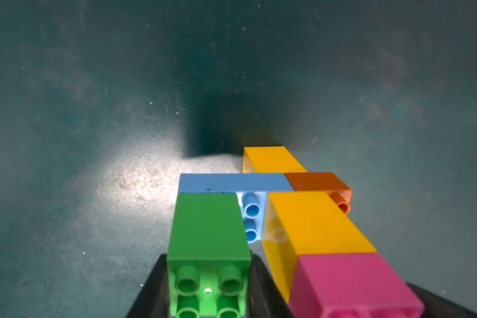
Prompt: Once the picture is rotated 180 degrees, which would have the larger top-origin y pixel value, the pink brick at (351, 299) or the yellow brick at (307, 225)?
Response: the yellow brick

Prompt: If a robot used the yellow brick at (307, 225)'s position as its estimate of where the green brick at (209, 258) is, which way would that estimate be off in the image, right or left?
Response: right

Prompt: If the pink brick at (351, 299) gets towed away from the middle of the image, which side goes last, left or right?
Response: left

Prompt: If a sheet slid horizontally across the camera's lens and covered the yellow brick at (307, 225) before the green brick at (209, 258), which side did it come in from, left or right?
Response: right

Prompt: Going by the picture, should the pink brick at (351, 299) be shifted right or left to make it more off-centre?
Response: right

